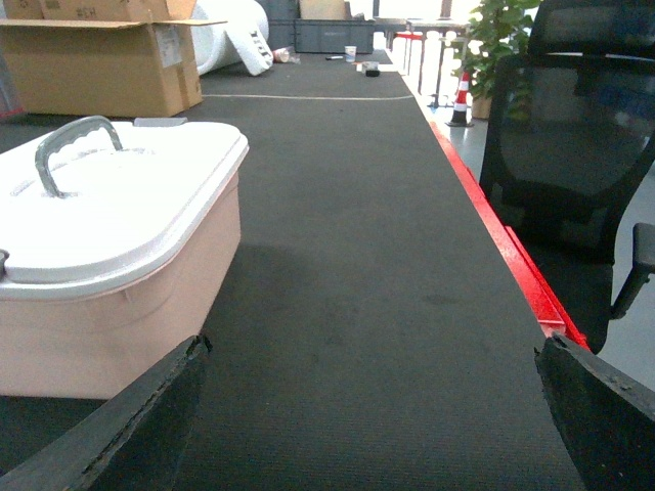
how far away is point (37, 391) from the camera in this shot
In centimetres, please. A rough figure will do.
33 cm
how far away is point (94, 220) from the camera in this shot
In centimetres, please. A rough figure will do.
29 cm
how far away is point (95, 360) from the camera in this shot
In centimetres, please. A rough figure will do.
30 cm
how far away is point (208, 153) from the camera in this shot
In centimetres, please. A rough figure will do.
42 cm
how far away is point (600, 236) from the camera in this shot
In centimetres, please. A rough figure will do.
121 cm
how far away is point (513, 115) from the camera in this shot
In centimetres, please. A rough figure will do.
128 cm
